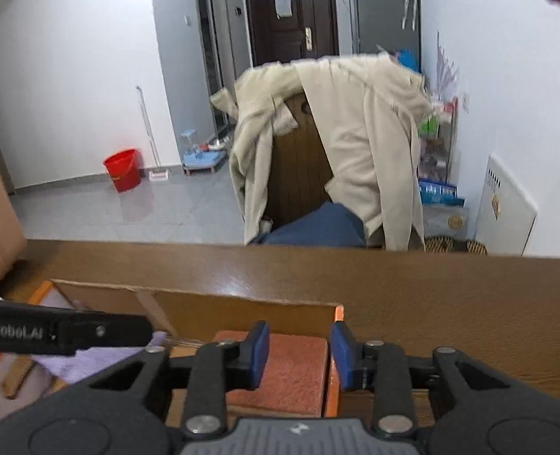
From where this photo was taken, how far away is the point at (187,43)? 257 cm
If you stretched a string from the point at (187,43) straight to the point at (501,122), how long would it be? 266 cm
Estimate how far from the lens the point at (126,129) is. 257 cm
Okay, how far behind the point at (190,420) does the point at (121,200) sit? 246 cm
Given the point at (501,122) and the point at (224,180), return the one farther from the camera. The point at (224,180)
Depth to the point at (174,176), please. 273 cm
